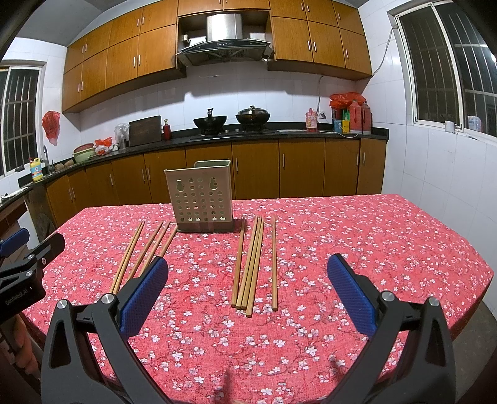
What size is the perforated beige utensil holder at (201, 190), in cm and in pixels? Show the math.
Real size ≈ 15.8 cm
Edges: (197, 161), (201, 232)
Size in pixels = √((201 - 197)² + (232 - 161)²) = 71 px
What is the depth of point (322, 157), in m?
1.557
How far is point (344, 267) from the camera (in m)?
0.090
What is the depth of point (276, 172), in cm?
158.7
